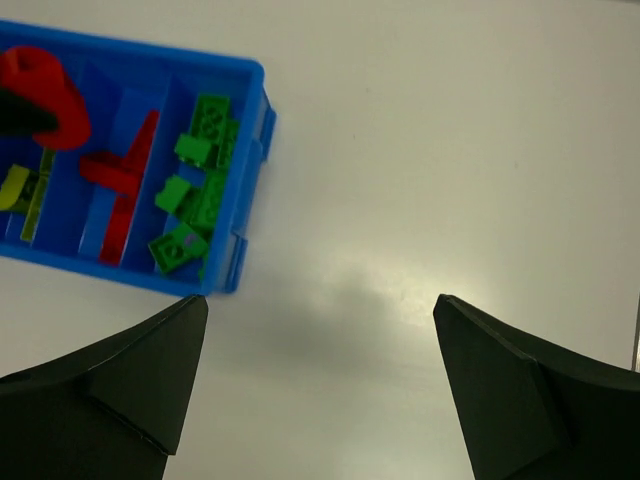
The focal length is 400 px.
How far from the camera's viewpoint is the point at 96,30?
1.382ft

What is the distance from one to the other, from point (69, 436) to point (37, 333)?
403 mm

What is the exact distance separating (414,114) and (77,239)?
1.167 feet

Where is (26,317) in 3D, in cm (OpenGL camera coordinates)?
(-30.1, -7.3, -38.8)

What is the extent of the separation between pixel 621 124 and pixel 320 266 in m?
0.323

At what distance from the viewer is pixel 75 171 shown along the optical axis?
0.368 meters

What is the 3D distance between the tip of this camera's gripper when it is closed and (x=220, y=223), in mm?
179

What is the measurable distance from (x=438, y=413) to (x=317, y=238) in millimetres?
196

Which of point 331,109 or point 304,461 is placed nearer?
point 304,461

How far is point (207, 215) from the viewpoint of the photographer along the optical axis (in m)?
0.350

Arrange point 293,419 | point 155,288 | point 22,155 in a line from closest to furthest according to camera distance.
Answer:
point 155,288 → point 293,419 → point 22,155

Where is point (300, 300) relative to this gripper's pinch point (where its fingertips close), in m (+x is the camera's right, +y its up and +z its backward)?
(-0.023, -0.031, -0.226)

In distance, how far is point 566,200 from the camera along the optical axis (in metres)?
0.373

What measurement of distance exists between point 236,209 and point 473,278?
22.5 cm

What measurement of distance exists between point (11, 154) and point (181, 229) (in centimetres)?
19.7

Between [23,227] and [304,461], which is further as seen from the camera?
[23,227]

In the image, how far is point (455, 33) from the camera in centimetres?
39.8

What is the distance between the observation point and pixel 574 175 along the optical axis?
375 mm

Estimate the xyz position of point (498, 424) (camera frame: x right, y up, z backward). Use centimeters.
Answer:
(4.2, -4.4, -9.6)

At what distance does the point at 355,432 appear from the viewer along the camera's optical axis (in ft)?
1.174

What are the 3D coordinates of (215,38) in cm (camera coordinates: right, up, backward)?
(-11.8, 21.8, -41.2)

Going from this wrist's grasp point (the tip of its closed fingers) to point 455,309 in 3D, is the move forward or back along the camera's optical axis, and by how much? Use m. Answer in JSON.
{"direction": "back", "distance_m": 0.022}

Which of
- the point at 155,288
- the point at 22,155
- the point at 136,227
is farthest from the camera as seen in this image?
the point at 22,155

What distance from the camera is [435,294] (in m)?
0.369

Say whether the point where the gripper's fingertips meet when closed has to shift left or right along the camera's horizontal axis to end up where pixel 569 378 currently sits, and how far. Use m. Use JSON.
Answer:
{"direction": "right", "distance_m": 0.046}

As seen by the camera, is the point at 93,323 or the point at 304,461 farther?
the point at 93,323

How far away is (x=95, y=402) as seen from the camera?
0.076 m
